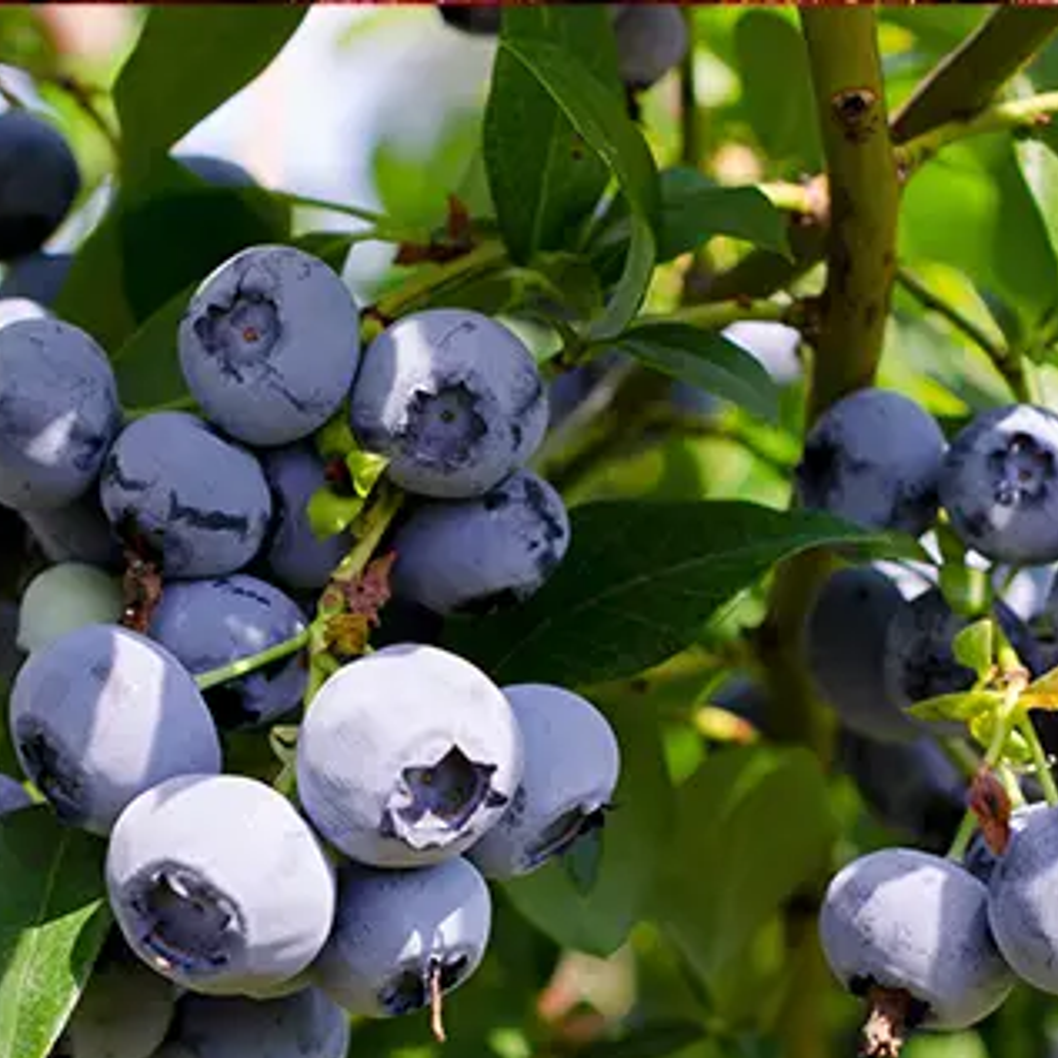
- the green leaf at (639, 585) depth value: 273 millimeters
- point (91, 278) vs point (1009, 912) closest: point (1009, 912)
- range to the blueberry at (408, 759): 243 millimeters
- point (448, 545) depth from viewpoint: 263 millimeters
